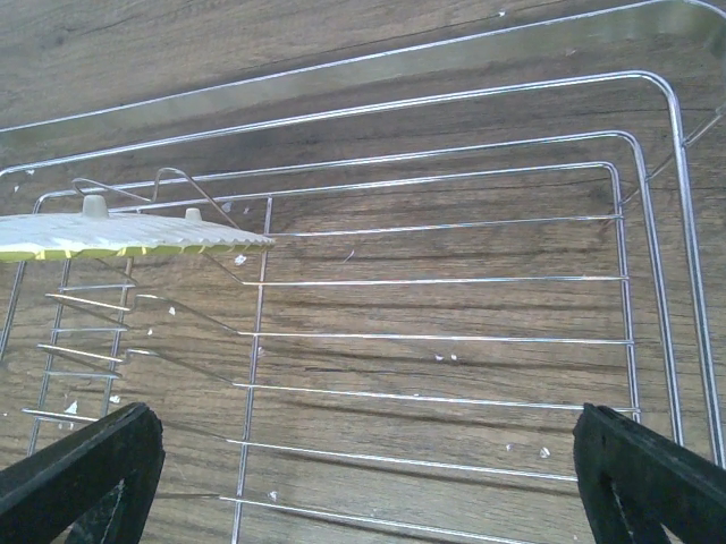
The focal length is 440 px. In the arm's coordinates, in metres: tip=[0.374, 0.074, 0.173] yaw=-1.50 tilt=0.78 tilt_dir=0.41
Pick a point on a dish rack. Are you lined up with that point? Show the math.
Dish rack: pixel (459, 286)
Spot straight below the gripper: (457, 415)
Error right in the picture ≈ 0.005 m
Error up in the picture ≈ 0.071 m
Picture right, in the arm's axes = (cos(yaw), sin(yaw)) = (cos(-1.50), sin(-1.50)) = (0.071, -0.997)
Picture up, in the arm's axes = (-sin(yaw), cos(yaw)) = (0.997, 0.071)
Move = error right × picture right + error up × picture up = 0.005 × (0.071, -0.997) + 0.071 × (0.997, 0.071) = (0.071, 0.000) m
Goal = tip + move = (0.374, 0.074) + (0.071, 0.000) = (0.445, 0.074) m
Length of the move = √(0.071² + 0.000²) = 0.071 m
Lined up (within 0.02 m)? 0.071 ≥ 0.02, so no
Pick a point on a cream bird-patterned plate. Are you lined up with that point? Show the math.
Cream bird-patterned plate: pixel (94, 232)
Spot straight below the gripper: (457, 415)
Error right in the picture ≈ -0.102 m
Error up in the picture ≈ 0.061 m
Picture right, in the arm's axes = (cos(yaw), sin(yaw)) = (cos(-1.50), sin(-1.50)) = (0.071, -0.997)
Picture up, in the arm's axes = (-sin(yaw), cos(yaw)) = (0.997, 0.071)
Move = error right × picture right + error up × picture up = -0.102 × (0.071, -0.997) + 0.061 × (0.997, 0.071) = (0.054, 0.106) m
Goal = tip + move = (0.374, 0.074) + (0.054, 0.106) = (0.428, 0.180) m
Length of the move = √(0.054² + 0.106²) = 0.119 m
Lined up (within 0.02 m)? 0.119 ≥ 0.02, so no
